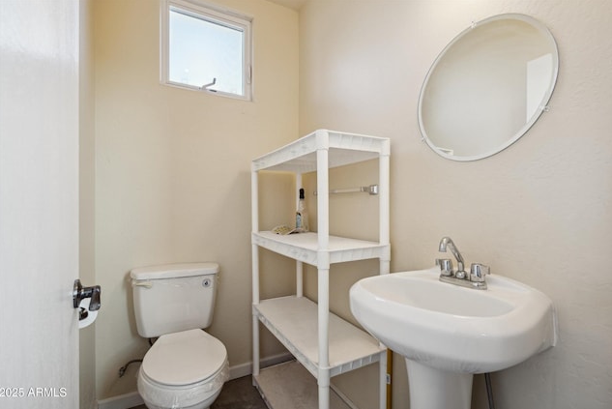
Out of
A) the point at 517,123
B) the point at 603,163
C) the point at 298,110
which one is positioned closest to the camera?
the point at 603,163

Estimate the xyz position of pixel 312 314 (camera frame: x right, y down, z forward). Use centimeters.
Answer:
(4, 67, 171)

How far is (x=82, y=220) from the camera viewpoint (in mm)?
1268

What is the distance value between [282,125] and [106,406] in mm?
2074

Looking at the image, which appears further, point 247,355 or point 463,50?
point 247,355

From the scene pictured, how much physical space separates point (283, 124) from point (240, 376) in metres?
1.84

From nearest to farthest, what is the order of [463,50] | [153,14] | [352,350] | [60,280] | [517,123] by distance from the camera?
[60,280] → [517,123] → [463,50] → [352,350] → [153,14]

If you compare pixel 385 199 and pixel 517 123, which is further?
pixel 385 199

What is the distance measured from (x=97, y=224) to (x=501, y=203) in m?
1.95

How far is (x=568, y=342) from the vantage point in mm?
780

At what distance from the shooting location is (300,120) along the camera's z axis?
2.19 metres

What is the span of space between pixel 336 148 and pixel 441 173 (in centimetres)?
43

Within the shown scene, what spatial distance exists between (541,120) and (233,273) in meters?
1.80

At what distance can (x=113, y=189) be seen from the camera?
1.64 meters

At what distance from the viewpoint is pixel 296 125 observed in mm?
2211

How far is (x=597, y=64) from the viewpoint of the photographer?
28.5 inches

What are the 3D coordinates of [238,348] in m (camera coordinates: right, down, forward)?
(-0.47, 1.00, 1.98)

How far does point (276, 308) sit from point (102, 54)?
1.81 m

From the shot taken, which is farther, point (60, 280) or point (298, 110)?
point (298, 110)

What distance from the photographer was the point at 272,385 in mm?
1796

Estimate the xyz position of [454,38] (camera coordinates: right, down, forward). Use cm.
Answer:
(56, -63, 107)

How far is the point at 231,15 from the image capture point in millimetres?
1997

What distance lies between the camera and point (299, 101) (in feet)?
7.22
